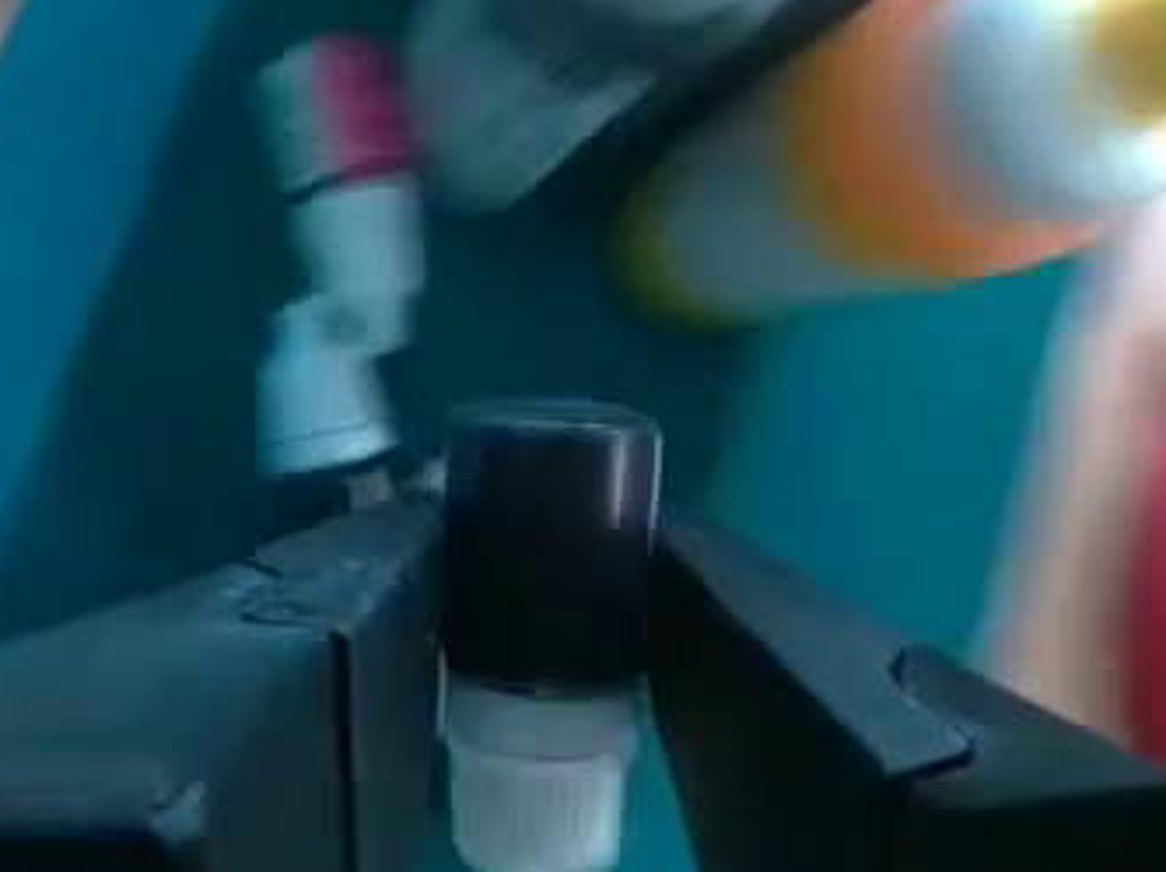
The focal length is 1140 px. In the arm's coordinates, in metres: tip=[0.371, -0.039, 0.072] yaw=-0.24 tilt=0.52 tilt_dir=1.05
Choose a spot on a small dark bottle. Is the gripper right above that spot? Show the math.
Small dark bottle: pixel (547, 541)
Going straight down, the gripper lands at: (554, 540)
Offset right in the picture ≈ -0.004 m
Offset up in the picture ≈ 0.000 m
Picture right, in the arm's axes = (cos(yaw), sin(yaw)) = (cos(-0.24), sin(-0.24)) = (0.971, -0.238)
Picture up, in the arm's axes = (-sin(yaw), cos(yaw)) = (0.238, 0.971)
Move = offset right × picture right + offset up × picture up = -0.004 × (0.971, -0.238) + 0.000 × (0.238, 0.971) = (-0.004, 0.001) m
New position = tip + move = (0.371, -0.039) + (-0.004, 0.001) = (0.367, -0.038) m
Distance to move = √((-0.004)² + 0.001²) = 0.004 m
Lined up (within 0.02 m)? 0.004 < 0.02, so yes
